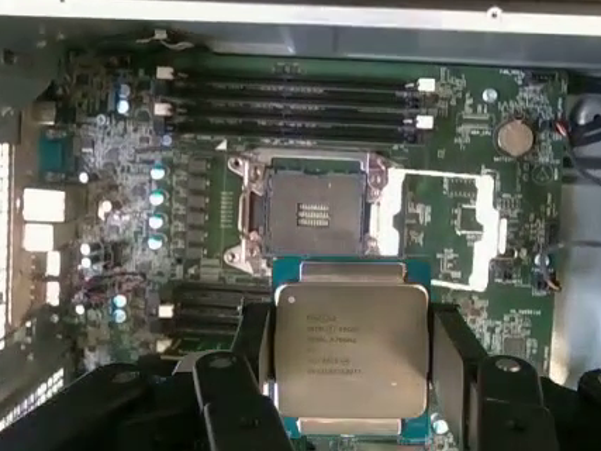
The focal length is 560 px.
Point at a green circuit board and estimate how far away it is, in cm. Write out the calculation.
Pixel: (283, 157)
Opposite edges: (89, 190), (554, 221)
Span in the image = √((554 − 89)² + (221 − 190)²) = 466 px
Physical span ≈ 27.5 cm
Depth = focal length × physical span ÷ span in the image = 560 × 27.5 ÷ 466 = 33.0 cm
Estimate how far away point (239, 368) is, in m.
0.108
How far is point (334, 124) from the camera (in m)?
0.325
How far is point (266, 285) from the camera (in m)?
0.330
